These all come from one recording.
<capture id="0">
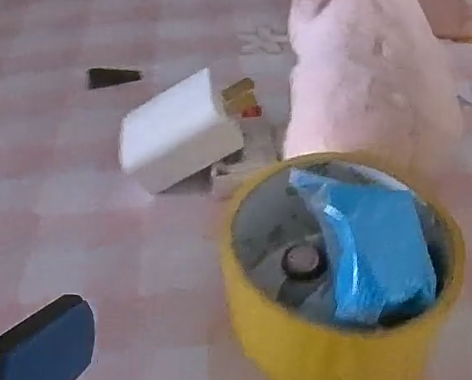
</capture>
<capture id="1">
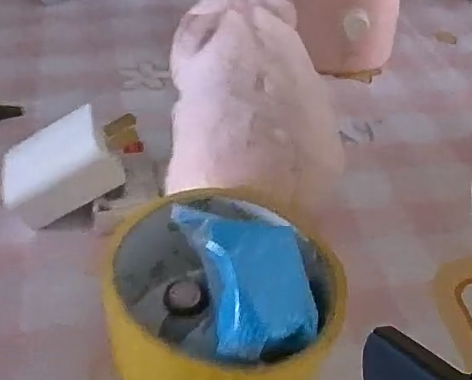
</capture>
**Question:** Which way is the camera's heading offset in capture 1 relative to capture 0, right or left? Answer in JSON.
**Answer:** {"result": "right"}

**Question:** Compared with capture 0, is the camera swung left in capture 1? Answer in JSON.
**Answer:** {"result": "no"}

